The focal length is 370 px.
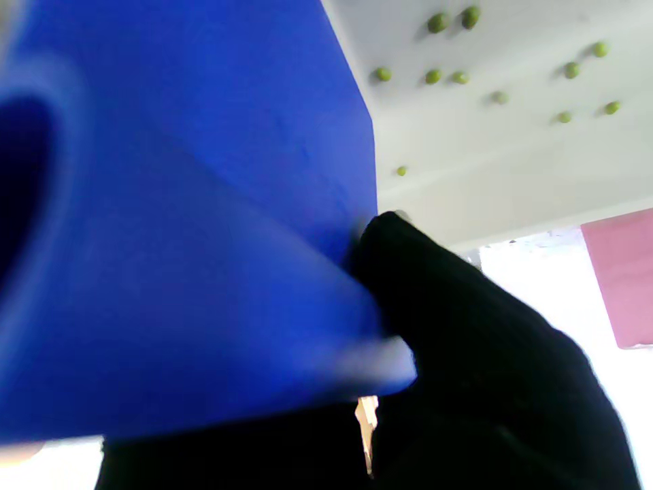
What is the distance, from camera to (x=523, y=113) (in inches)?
6.24

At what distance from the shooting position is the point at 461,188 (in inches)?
7.96

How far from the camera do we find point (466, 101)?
0.489 ft

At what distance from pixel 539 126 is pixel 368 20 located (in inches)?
3.93

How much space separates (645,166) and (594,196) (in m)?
0.022

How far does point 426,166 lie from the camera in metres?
0.193

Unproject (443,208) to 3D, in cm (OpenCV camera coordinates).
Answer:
(6.5, -2.0, 20.9)

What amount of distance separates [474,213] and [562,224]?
4.2 centimetres

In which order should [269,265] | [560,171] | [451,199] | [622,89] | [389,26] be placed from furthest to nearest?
[451,199], [560,171], [622,89], [389,26], [269,265]

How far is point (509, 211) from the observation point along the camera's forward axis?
191 millimetres

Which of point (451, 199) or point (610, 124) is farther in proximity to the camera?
point (451, 199)

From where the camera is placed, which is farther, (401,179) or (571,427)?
(401,179)

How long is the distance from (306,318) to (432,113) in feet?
0.396

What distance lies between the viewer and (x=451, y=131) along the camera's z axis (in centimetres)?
16.8

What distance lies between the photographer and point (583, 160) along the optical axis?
174 millimetres

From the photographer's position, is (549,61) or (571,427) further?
(549,61)

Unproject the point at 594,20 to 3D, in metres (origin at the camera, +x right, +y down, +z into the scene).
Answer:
(0.085, -0.072, 0.117)

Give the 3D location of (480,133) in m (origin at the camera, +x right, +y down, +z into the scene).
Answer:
(0.071, -0.051, 0.170)

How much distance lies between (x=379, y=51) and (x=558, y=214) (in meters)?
0.122

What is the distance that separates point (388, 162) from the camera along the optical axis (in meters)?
0.188

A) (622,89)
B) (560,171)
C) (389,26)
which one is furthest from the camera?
(560,171)

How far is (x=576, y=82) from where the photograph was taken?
143 mm

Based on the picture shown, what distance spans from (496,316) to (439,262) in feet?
0.066
